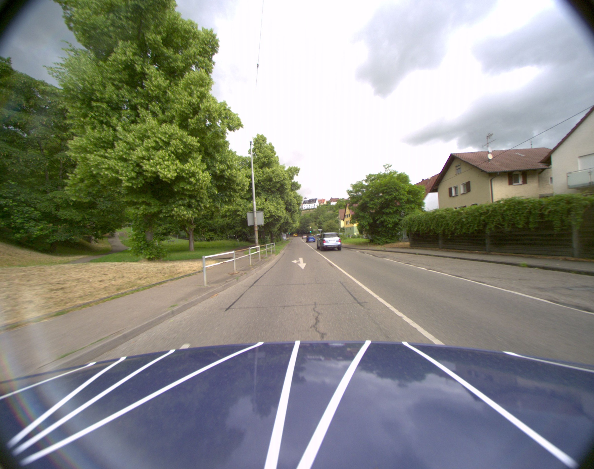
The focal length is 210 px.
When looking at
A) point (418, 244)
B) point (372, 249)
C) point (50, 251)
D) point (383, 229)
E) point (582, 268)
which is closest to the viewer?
point (582, 268)

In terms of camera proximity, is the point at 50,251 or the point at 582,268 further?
the point at 50,251

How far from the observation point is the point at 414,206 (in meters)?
17.7

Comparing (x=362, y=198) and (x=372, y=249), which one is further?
(x=362, y=198)

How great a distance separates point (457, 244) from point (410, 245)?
16.7 feet

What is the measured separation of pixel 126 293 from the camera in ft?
19.7

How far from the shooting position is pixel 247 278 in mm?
8115

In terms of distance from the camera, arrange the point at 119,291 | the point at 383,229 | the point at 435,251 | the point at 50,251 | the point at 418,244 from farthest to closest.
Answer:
the point at 50,251, the point at 383,229, the point at 418,244, the point at 435,251, the point at 119,291

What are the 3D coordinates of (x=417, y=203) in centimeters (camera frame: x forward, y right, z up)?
(1817, 1041, 291)

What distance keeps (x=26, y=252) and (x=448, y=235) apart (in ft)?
113

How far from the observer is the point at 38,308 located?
4.64 metres

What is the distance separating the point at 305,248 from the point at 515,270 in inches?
760

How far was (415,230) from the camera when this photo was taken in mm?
15289

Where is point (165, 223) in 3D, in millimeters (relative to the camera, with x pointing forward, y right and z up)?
(27937, -17737, 1779)

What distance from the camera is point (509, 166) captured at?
67.6 feet

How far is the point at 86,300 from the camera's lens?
17.2ft

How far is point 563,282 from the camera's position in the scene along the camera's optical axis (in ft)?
19.3

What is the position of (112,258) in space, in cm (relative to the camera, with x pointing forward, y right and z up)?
(2082, -1857, -215)

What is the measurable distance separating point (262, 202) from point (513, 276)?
21.5 m

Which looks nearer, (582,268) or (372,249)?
(582,268)

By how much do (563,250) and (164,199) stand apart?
18.3 m

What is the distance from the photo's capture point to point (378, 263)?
11115 millimetres

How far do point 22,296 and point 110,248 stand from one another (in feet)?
142
